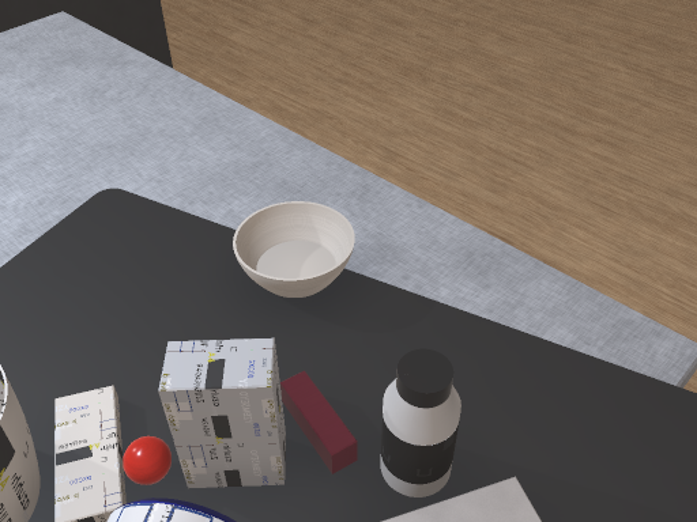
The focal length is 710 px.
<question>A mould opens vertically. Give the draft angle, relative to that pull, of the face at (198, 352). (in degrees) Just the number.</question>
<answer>90</answer>
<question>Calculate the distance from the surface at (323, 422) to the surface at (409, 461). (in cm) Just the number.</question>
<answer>6.4</answer>
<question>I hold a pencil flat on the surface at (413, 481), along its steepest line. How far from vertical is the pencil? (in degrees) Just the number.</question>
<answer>1</answer>
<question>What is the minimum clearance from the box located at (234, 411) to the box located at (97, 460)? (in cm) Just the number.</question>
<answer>3.6</answer>
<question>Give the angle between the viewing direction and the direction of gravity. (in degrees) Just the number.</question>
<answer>48</answer>
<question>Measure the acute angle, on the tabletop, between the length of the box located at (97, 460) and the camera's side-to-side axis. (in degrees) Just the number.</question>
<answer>73</answer>
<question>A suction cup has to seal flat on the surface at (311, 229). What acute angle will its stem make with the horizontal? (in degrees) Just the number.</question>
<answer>30</answer>
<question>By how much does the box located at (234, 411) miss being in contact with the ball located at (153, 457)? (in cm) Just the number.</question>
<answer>0.9</answer>
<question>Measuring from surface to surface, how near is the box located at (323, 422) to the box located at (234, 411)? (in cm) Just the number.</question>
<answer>1.1</answer>
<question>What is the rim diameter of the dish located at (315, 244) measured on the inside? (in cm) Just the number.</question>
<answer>8.9</answer>
